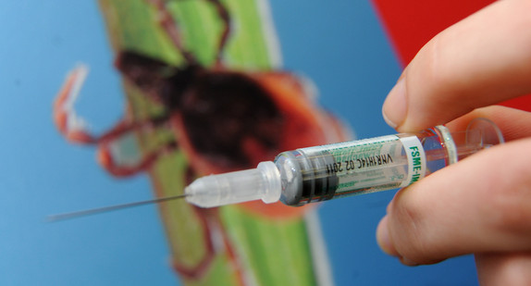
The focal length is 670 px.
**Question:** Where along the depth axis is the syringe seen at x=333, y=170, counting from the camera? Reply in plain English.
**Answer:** The syringe seen at x=333, y=170 is at a depth of 11.2 cm.

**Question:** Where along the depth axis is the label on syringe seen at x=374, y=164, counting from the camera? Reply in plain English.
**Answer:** The label on syringe seen at x=374, y=164 is at a depth of 11.3 cm.

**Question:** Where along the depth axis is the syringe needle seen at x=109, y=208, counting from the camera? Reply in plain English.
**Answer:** The syringe needle seen at x=109, y=208 is at a depth of 12.6 cm.

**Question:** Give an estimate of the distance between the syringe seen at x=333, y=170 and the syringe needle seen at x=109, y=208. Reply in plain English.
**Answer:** The estimated distance from the syringe needle seen at x=109, y=208 to the syringe seen at x=333, y=170 is 4.4 cm.

